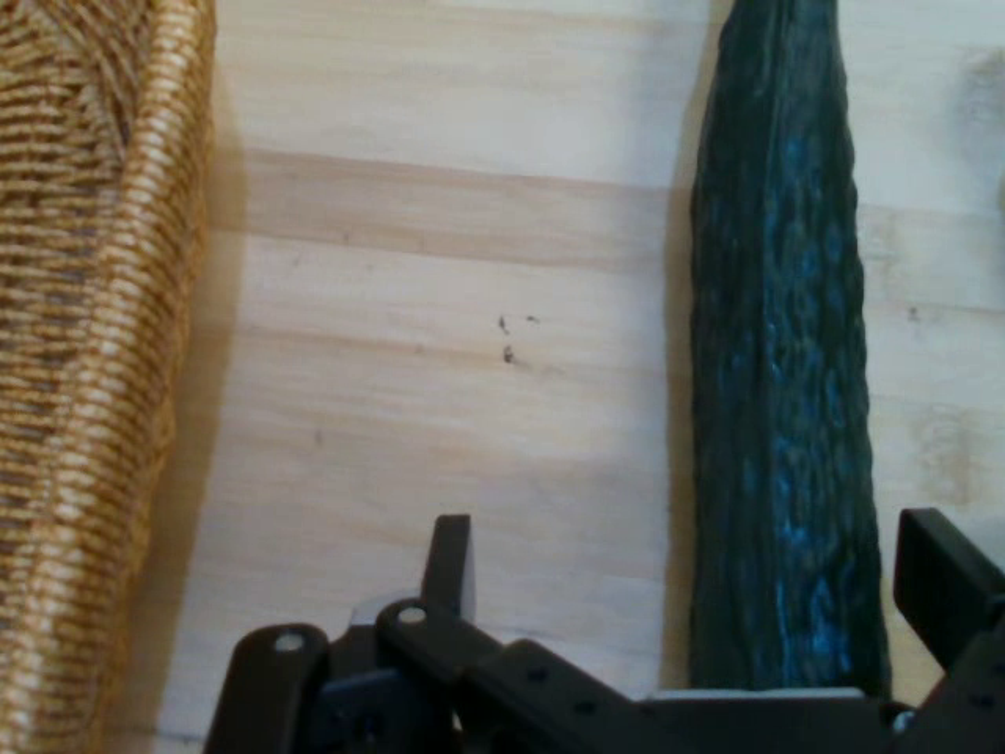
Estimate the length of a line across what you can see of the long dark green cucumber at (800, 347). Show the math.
Actual size ≈ 3.5 cm
Endpoints: (693, 347), (864, 347)
Size in the image = 864 − 693 = 171 px
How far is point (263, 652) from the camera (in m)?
0.119
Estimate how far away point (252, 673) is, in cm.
11.4
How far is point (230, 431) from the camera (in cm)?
23.3
